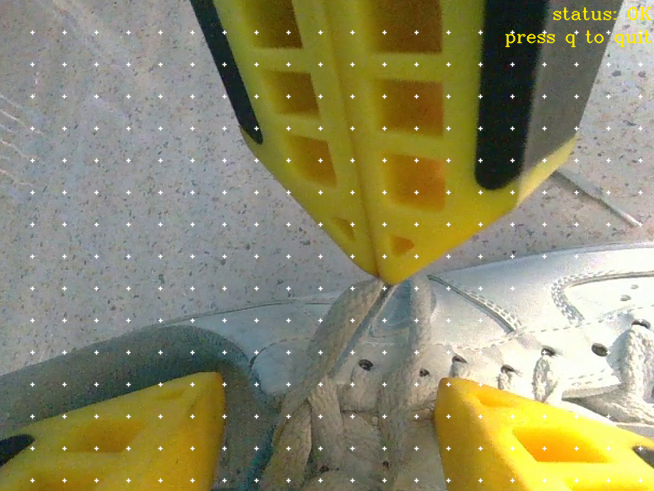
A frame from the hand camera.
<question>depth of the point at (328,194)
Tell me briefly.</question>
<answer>That's 0.074 metres.</answer>
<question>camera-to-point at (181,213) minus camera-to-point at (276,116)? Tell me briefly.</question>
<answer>Depth difference is 0.202 metres.</answer>
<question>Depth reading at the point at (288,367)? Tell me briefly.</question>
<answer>0.101 metres from the camera.</answer>
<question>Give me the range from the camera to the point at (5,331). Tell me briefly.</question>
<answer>Around 0.291 metres.</answer>
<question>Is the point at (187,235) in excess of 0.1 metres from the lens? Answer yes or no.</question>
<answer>yes</answer>
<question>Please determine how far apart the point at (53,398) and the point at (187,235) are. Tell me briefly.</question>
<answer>Roughly 0.144 metres.</answer>
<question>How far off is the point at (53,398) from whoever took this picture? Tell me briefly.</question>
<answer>Around 0.129 metres.</answer>
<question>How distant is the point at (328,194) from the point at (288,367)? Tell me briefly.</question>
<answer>Somewhere around 0.048 metres.</answer>
